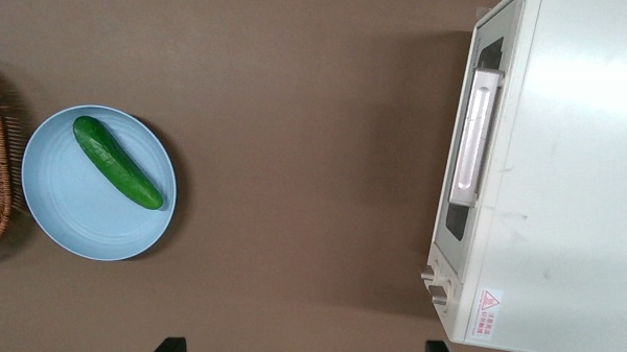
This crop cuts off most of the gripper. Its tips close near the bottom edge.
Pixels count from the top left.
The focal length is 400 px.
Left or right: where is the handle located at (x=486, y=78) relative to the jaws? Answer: Right
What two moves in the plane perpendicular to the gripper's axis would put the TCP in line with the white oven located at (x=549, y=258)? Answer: 21.3 cm right; 3.2 cm down
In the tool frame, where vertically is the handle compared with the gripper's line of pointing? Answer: 14.0 cm up
